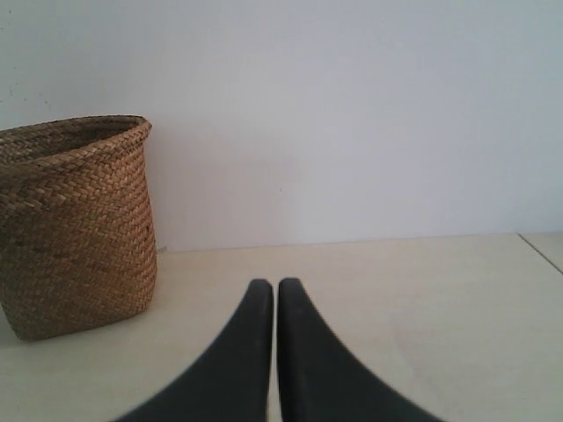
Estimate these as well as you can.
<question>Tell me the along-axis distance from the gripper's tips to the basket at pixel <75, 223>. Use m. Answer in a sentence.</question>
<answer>Projected onto the approach axis, the distance from the fingertips to the basket at pixel <75, 223> comes to 0.336 metres.</answer>
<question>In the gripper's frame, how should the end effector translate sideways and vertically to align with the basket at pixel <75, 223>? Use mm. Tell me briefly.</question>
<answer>Shift 219 millimetres left and 128 millimetres down.</answer>
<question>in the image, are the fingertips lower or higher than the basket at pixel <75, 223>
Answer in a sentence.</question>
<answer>In the image, the fingertips appear lower than the basket at pixel <75, 223>.</answer>
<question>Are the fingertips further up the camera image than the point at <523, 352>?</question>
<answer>Yes.</answer>
